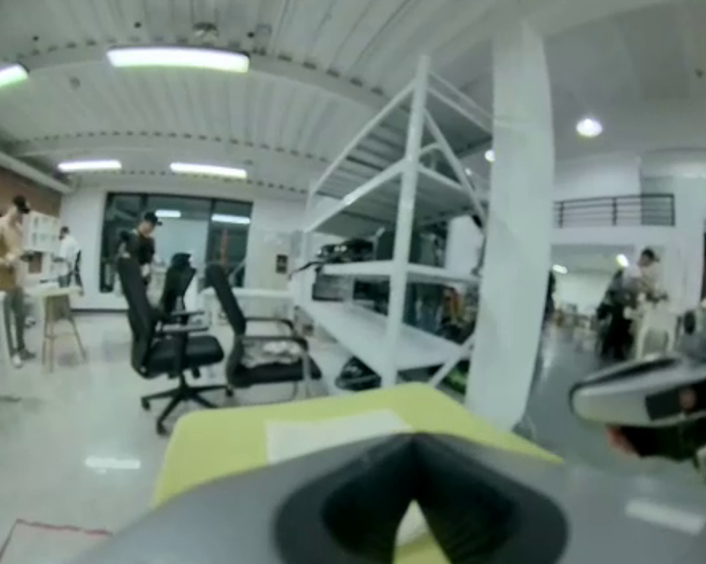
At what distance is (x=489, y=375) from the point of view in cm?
91.9

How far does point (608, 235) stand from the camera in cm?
394.8

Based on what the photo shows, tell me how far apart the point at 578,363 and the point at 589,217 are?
5.108 metres

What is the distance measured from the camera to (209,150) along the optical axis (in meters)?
3.632

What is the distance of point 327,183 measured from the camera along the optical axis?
2361 mm

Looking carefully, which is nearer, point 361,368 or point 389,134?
point 389,134

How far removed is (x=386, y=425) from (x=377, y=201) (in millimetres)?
1308

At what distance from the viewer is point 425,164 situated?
44.05 inches

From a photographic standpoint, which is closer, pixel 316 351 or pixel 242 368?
pixel 242 368

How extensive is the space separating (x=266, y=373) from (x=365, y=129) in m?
1.482

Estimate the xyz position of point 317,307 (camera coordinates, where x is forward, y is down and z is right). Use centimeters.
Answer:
(243.3, 25.1, -35.4)

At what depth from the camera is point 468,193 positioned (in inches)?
40.32

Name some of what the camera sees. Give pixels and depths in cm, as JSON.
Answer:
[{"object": "bag", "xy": [332, 429], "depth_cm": 40.2}]

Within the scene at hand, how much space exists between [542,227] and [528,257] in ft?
0.612

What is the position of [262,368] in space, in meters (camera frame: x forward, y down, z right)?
(1.261, 0.452, -0.499)

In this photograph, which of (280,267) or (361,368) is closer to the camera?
(361,368)

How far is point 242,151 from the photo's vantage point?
3.731 meters

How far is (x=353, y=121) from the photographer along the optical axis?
2.871 meters
